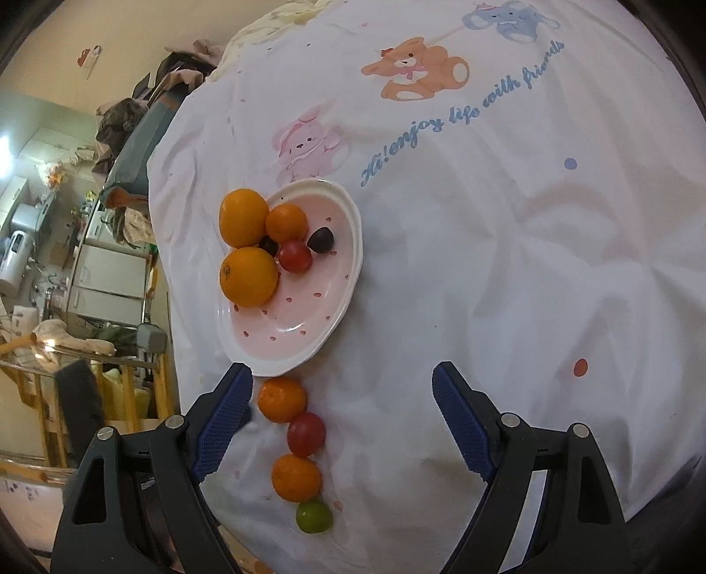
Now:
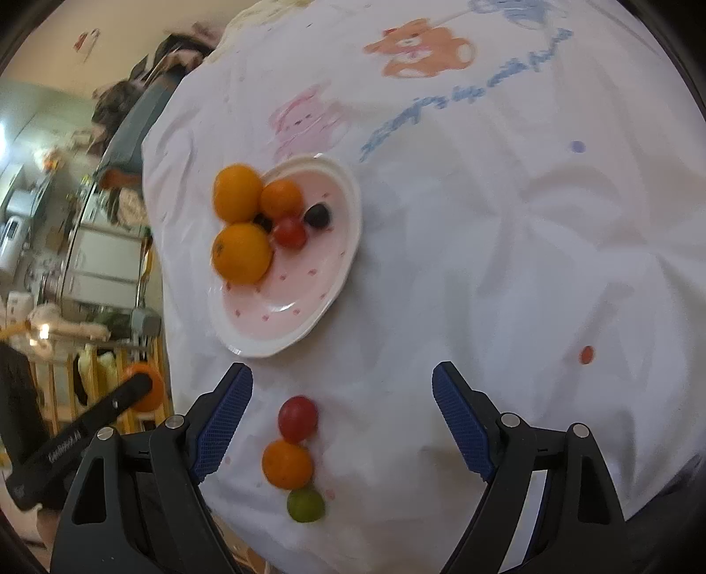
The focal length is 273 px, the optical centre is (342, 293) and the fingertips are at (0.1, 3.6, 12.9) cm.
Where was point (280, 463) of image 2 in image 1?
[289, 476]
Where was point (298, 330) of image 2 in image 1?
[305, 351]
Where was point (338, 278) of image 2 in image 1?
[342, 300]
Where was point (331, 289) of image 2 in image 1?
[336, 311]
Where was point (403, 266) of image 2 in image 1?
[404, 289]
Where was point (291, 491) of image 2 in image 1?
[300, 503]
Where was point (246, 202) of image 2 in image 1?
[252, 226]
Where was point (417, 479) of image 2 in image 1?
[419, 490]
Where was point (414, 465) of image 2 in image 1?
[416, 476]
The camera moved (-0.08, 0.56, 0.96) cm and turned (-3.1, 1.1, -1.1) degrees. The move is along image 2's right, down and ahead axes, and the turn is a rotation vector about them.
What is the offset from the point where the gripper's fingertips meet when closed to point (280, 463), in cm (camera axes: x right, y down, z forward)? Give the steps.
In image 1: (289, 476)
Lens distortion: too large to triangulate
Estimated depth ≈ 17.7 cm
Right of the camera ≈ -4.8 cm
Down from the camera ≈ 13.0 cm
Offset = (right, down, depth) - fingertips = (-4.8, 13.0, 17.7) - (0.1, 3.6, 12.9) = (-4.9, 9.4, 4.8) cm
If I closed now, would that point be between the fingertips? no
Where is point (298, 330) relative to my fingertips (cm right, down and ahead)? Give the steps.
In image 1: (305, 351)
Lens distortion: small
With the camera's turn undone = (305, 351) rotated by (3.1, -1.1, 1.1) degrees = (299, 335)
Disparity in y = 335 - 330 = 5 px, too small to triangulate
Estimated depth ≈ 19.7 cm
Right of the camera = (x - centre x) * depth / focal length = (298 - 342) * 19.7 / 273 = -3.2 cm
Down from the camera = (y - centre y) * depth / focal length = (330 - 293) * 19.7 / 273 = 2.7 cm
Offset = (right, down, depth) - fingertips = (-3.2, 2.7, 19.7) - (0.1, 3.6, 12.9) = (-3.3, -0.9, 6.8) cm
If I closed now, would that point be between the fingertips? no
